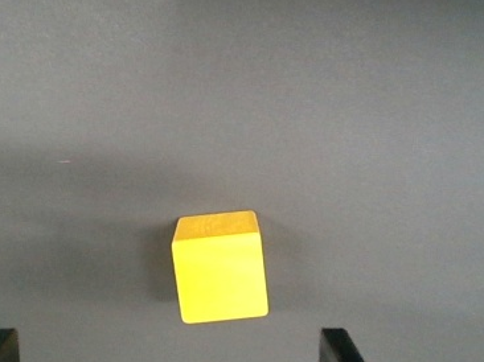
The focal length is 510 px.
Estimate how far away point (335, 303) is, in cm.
33.8
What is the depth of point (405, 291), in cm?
33.5
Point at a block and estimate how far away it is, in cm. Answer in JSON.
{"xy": [220, 264], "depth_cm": 28.5}
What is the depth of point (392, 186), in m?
0.324
